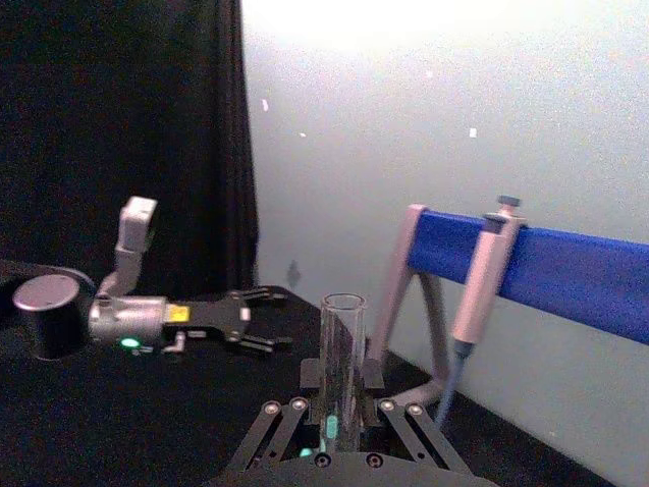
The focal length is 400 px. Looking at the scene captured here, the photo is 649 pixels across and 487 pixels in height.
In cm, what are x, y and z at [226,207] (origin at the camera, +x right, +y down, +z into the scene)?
(-26.5, -9.8, 108.6)

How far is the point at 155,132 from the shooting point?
0.991 metres

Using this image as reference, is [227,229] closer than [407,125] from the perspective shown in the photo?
No

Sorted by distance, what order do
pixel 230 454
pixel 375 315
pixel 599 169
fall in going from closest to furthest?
pixel 599 169
pixel 230 454
pixel 375 315

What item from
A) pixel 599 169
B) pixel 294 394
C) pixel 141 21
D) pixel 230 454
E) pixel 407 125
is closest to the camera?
pixel 599 169

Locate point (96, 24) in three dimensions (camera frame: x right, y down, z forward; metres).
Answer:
(-0.513, -0.492, 0.889)

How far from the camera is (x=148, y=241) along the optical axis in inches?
15.70

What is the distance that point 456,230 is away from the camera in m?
0.417

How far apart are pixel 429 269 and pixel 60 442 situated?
18.48 inches

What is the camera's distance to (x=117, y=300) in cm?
44.3

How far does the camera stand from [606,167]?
1.292ft

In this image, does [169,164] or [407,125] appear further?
[169,164]

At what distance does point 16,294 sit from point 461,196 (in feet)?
1.763

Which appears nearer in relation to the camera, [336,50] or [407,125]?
[407,125]

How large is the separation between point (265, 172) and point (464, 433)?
75.6cm

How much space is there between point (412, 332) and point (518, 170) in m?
0.306

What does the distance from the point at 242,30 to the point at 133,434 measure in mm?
965

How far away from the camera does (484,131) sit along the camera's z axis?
50.1 cm

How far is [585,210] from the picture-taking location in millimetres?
414

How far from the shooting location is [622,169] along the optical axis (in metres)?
0.383

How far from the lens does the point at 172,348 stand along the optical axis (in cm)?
44.3

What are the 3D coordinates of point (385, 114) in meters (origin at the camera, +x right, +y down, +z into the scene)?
(0.098, -0.207, 0.642)

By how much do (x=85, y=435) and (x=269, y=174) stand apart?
0.689 m
